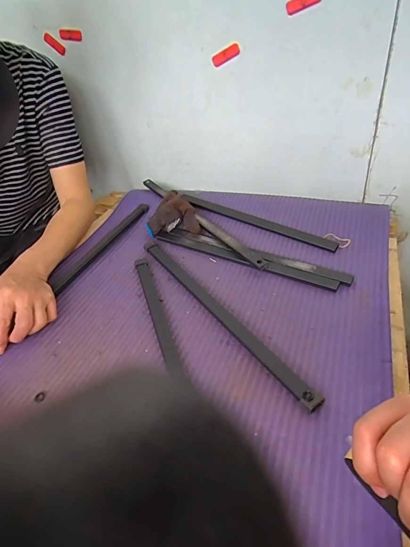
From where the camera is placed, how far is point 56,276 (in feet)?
2.28

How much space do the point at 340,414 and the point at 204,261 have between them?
376mm

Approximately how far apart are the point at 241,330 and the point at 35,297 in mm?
330

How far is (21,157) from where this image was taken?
0.82m

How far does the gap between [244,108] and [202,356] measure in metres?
0.57

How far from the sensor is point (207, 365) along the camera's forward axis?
49.8cm

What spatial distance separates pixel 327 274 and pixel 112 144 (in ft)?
2.32

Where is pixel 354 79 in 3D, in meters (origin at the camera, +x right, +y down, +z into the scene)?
(0.285, -0.370, 0.685)

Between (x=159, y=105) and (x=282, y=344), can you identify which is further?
(x=159, y=105)

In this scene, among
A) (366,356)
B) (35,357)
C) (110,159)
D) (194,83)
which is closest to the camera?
(366,356)

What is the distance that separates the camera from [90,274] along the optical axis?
0.71 m

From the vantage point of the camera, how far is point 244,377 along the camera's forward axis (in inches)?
18.73

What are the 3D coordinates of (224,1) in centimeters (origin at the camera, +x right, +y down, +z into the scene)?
(3.8, -52.4, 69.2)

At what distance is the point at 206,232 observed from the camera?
2.481 feet

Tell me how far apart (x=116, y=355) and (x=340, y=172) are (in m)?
0.63

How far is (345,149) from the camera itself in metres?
0.75

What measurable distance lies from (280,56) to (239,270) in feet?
1.38

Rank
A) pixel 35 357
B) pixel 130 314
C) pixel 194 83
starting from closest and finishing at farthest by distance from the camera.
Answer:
pixel 35 357 < pixel 130 314 < pixel 194 83

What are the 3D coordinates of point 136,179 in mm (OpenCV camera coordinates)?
(-202, -277, 1063)

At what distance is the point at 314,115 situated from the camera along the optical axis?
72.2 cm

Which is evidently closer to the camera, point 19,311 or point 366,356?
point 366,356

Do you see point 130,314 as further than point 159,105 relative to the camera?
No

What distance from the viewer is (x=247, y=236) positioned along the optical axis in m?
0.78
